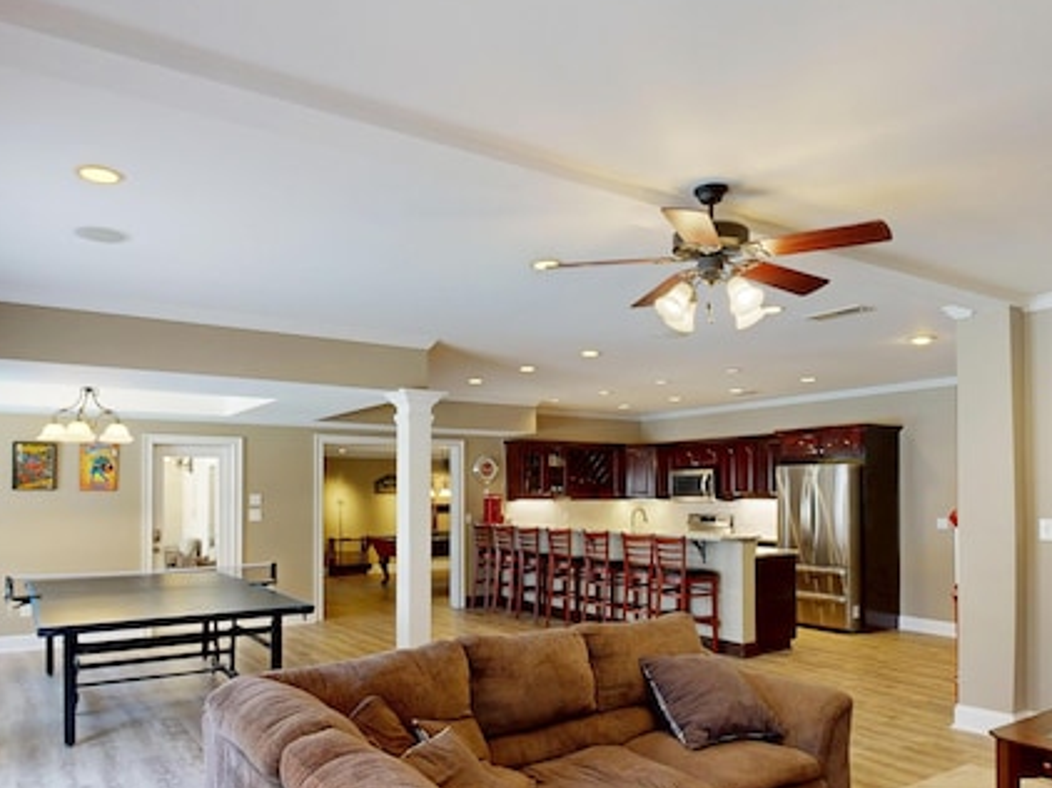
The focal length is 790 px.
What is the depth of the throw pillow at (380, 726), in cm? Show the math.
Edge pixels: (356, 704), (411, 748)
Real size ~ 20.9 cm
Size in the image = sqrt((411 - 356)**2 + (748 - 704)**2) = 70 px
Depth = focal length * real size / size in the image = 790 * 20.9 / 70 = 235.9 cm
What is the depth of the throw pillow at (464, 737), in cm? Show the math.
Edge pixels: (413, 720), (486, 741)
Real size ~ 25.7 cm
Size in the image = sqrt((486 - 413)**2 + (741 - 720)**2) = 76 px
Depth = focal length * real size / size in the image = 790 * 25.7 / 76 = 267.1 cm
